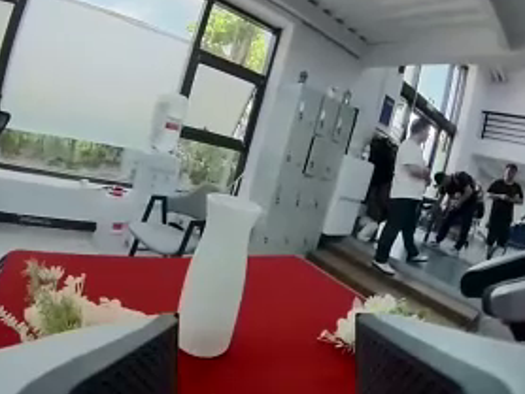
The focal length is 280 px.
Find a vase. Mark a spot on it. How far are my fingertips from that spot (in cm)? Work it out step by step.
Where the fingertips would meet: pixel (292, 309), depth ≈ 11.0 cm
Vase: pixel (221, 278), depth ≈ 38.9 cm
Ahead = object depth − fingertip depth = 38.9 − 11.0 = 27.9 cm
Right of the fingertips ≈ -8.0 cm
Down from the fingertips ≈ 8.8 cm
Total distance = √(ahead² + right² + down²) = √(27.9² + (-8.0)² + 8.8²) = 30.3 cm
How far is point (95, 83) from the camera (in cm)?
241.1
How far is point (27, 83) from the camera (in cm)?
204.5
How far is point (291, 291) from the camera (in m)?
0.70
